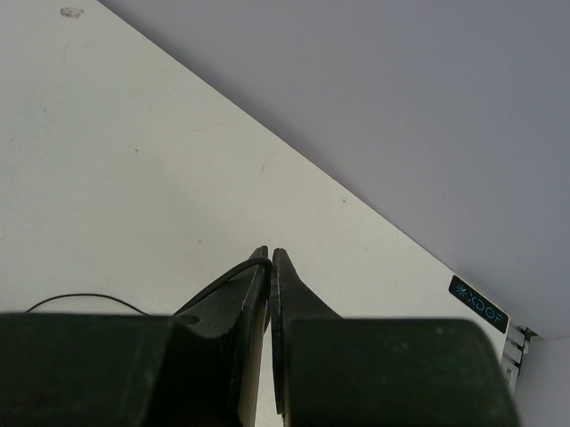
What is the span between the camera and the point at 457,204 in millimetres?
463

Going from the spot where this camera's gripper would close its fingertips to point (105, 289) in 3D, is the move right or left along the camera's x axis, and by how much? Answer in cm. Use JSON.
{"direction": "left", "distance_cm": 19.2}

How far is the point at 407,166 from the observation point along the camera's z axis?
468 mm

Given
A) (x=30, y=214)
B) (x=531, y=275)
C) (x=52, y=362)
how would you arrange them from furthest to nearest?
(x=531, y=275) > (x=30, y=214) > (x=52, y=362)

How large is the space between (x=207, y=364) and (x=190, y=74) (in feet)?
1.906

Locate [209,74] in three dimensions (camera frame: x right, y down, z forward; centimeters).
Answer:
(-12.0, -23.0, 55.2)

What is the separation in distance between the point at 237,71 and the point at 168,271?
30.9cm

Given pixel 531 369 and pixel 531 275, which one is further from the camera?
pixel 531 369

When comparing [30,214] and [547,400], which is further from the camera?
[547,400]

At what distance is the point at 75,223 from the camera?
40.2 centimetres

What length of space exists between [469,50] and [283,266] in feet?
1.092

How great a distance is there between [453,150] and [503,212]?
0.343 ft

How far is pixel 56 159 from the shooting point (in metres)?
0.426

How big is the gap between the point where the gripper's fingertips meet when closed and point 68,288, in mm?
323

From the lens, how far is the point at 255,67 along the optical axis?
494mm

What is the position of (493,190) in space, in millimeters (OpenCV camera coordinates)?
(254, -34, 422)

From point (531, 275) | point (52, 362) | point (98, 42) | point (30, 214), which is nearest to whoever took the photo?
point (52, 362)

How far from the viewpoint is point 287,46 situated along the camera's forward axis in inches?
17.41

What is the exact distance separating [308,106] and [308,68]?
5.5cm

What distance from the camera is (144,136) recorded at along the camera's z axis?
18.78 inches

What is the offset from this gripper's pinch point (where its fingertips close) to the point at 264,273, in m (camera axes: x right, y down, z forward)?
(-0.001, 0.001, -0.035)

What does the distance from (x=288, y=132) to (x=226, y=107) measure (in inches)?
4.06

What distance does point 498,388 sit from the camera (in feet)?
0.103

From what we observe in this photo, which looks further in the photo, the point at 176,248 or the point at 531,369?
the point at 531,369

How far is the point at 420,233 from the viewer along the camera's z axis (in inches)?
21.12

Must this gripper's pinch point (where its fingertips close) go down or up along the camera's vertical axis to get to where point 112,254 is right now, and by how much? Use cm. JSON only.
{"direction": "down", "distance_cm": 2.5}

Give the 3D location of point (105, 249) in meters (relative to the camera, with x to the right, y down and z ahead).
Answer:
(-0.207, 0.036, 0.400)
